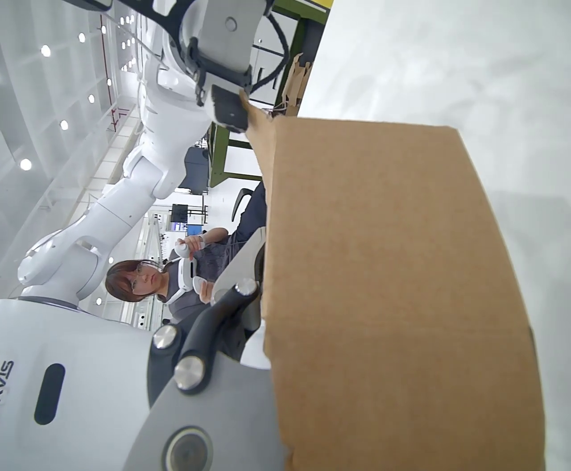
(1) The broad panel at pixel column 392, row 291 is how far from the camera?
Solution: The camera depth at the broad panel at pixel column 392, row 291 is 2.3 inches.
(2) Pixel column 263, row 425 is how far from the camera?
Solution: The camera depth at pixel column 263, row 425 is 1.9 inches.
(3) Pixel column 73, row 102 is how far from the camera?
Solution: The camera depth at pixel column 73, row 102 is 178.4 inches.
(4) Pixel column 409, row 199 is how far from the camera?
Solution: The camera depth at pixel column 409, row 199 is 2.9 inches.
